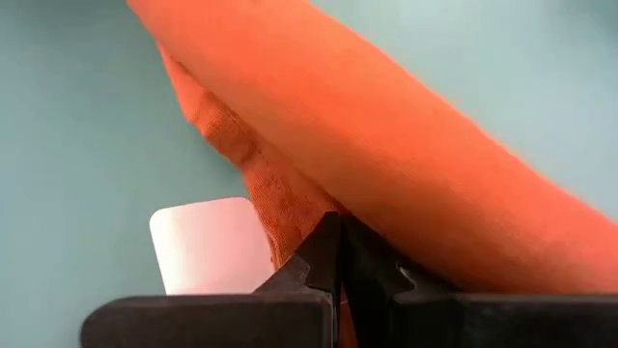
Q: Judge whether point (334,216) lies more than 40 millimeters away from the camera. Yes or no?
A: Yes.
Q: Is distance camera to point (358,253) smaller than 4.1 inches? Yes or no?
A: Yes.
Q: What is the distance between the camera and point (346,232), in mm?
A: ~92 millimeters.
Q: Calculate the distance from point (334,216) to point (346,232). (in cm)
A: ~1.3 centimeters.
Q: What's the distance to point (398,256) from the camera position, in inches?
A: ~2.9 inches.
